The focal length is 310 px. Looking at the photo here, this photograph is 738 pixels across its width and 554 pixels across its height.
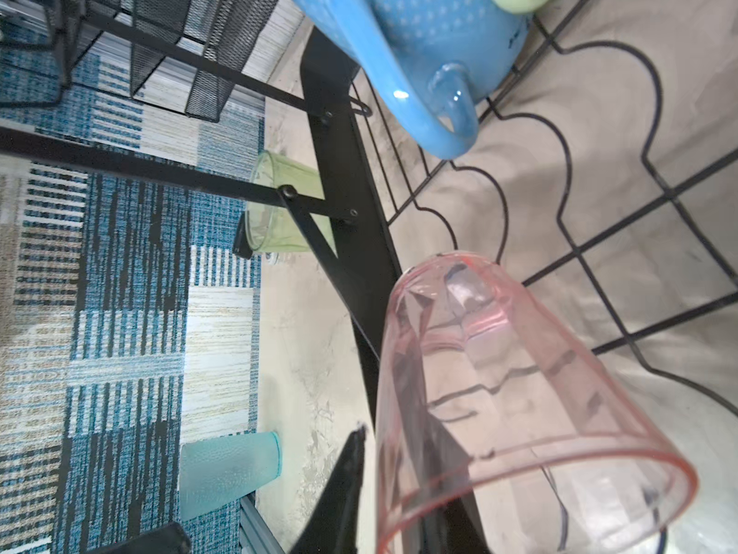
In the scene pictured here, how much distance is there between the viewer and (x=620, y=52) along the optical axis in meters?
0.127

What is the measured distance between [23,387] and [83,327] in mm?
93

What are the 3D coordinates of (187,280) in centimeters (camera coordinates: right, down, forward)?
(-32.5, 0.5, 58.7)

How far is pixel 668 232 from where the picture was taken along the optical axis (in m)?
0.112

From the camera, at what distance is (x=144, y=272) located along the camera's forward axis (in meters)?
0.551

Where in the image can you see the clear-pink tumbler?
[503,407]

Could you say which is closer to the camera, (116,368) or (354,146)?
(354,146)

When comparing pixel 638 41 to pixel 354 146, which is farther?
pixel 354 146

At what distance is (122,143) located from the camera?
550 mm

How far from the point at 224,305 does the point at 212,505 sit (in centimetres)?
31.7

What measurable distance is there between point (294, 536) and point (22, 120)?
0.665 m

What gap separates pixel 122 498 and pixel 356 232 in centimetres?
59.2

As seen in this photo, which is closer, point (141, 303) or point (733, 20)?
point (733, 20)

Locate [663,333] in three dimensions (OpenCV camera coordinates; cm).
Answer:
(11.5, 2.0, 11.4)

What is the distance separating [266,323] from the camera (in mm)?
537

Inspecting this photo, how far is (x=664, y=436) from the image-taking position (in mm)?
106

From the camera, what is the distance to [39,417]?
47.1 cm

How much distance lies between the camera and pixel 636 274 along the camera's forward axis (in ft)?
0.392
